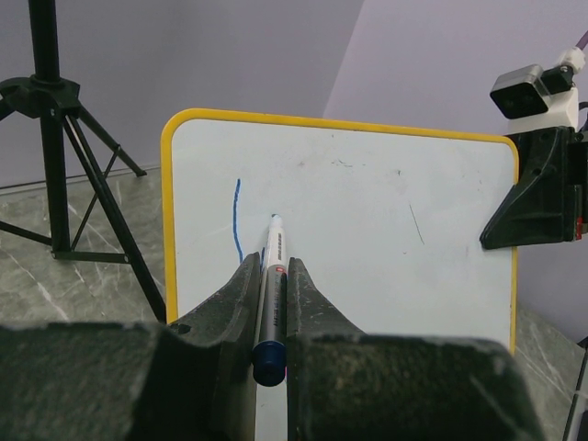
Query: How much more distant from the viewpoint is pixel (119, 54) than pixel (441, 215), in mm? Tell me briefly.
Result: Roughly 249 mm farther from the camera.
Query: Is pixel (545, 207) nearer the camera than pixel (402, 93) is? Return a boolean.
Result: True
Query: For this image, determine the depth of pixel (243, 420). (in mm) Tell me briefly.
Result: It's about 89 mm away.
Query: Tell me how far into the scene pixel (27, 179) sits, measured from the camera. (in mm) Tell me briefly.
Result: Looks like 558 mm.
Query: Estimate the camera's range to pixel (317, 73). (in mm) Tell me briefly.
Result: I'd estimate 815 mm.
